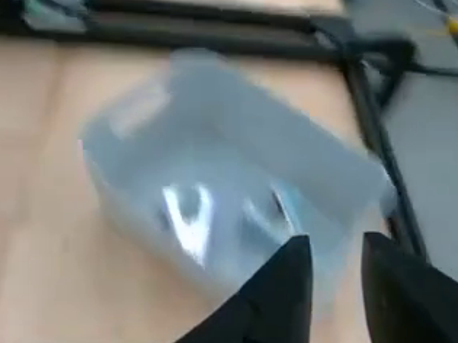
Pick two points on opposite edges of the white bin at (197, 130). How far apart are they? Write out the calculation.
Real size ≈ 14.7 cm
Edges: (175, 264), (280, 104)
Size in the image = √((280 − 175)² + (264 − 104)²) = 191 px
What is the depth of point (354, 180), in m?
0.374
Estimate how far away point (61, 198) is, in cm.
36.4
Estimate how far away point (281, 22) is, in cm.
54.0
